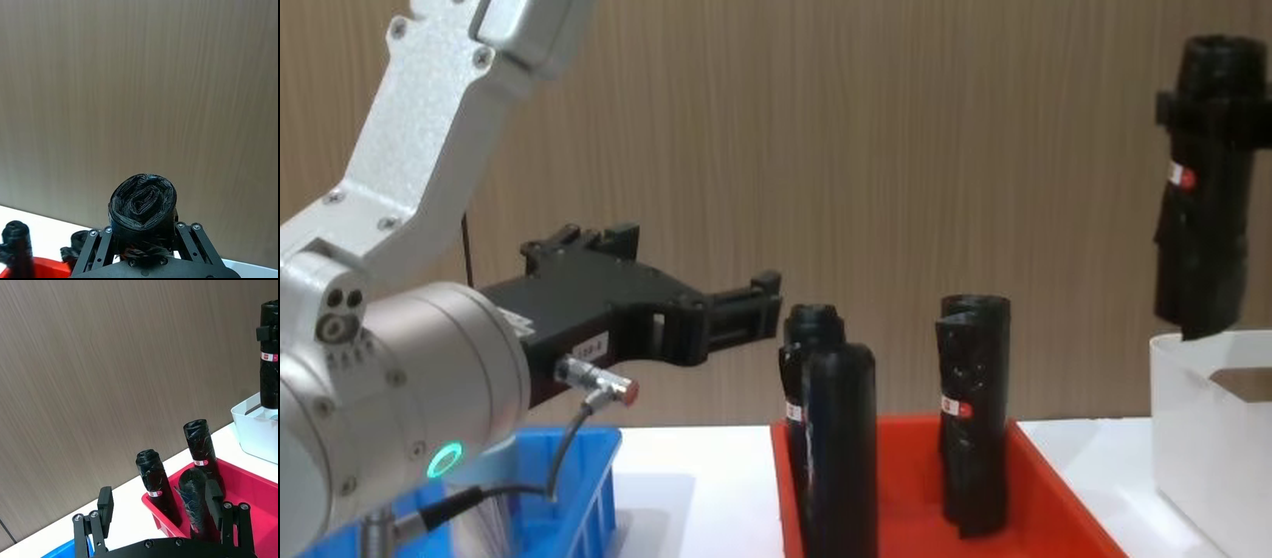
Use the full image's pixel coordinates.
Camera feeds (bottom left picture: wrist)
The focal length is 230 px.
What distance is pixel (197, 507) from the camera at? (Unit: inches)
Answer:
~10.8 in.
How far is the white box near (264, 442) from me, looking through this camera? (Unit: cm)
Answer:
~48.9 cm.
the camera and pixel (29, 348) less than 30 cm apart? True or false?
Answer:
False.
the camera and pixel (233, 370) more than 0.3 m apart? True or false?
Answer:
True.
